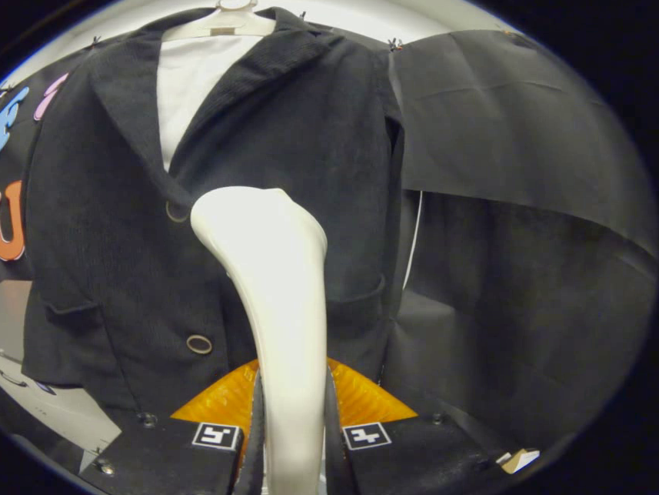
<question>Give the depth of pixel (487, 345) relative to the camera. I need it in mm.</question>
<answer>The camera is separated from pixel (487, 345) by 599 mm.</answer>
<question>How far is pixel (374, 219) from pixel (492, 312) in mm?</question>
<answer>The distance of pixel (374, 219) from pixel (492, 312) is about 632 mm.</answer>
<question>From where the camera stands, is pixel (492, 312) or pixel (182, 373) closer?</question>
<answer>In the comparison between pixel (492, 312) and pixel (182, 373), the closer to the camera is pixel (182, 373).</answer>
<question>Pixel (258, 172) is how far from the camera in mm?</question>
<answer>In this image, the depth of pixel (258, 172) is roughly 184 mm.</answer>
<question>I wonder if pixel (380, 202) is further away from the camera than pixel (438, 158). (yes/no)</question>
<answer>no</answer>
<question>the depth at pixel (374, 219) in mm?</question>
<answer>The distance from the camera to pixel (374, 219) is 226 mm.</answer>
